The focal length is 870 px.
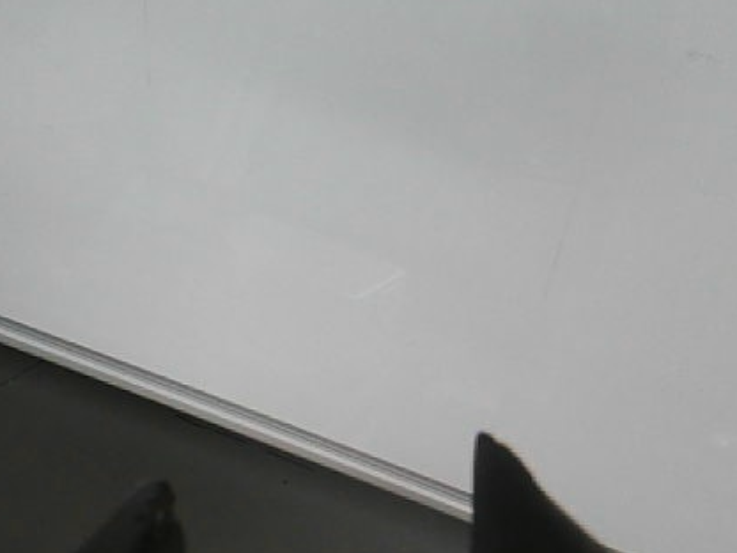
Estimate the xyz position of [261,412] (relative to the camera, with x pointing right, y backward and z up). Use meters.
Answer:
(-0.060, -0.481, -0.075)

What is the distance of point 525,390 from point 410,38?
17.9 centimetres

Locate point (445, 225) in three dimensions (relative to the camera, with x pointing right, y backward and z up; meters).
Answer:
(0.035, -0.403, 0.023)

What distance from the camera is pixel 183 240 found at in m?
0.441

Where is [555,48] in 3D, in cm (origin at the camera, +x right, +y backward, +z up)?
(7.4, -35.6, 9.0)

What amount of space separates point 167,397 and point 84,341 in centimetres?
5.8

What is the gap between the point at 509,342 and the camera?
16.66 inches

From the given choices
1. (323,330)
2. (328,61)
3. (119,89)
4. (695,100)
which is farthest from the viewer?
(323,330)

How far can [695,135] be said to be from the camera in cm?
35.8

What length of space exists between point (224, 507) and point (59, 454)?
23.8 centimetres

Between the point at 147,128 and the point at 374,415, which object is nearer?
the point at 147,128

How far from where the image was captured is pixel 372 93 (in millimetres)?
382

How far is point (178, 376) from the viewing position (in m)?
0.483

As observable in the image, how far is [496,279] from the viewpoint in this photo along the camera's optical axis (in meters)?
0.409

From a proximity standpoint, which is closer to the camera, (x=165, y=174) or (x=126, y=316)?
(x=165, y=174)

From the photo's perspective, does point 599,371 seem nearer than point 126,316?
Yes

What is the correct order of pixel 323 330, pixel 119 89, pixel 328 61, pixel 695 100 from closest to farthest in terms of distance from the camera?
pixel 695 100
pixel 328 61
pixel 119 89
pixel 323 330

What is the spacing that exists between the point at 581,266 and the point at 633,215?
3.2 cm

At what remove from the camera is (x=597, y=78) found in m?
0.357

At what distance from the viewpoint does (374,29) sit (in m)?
0.369

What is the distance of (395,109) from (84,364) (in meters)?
0.240

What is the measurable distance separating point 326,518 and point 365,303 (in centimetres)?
80.0

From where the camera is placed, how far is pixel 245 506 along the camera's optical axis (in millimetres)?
1162
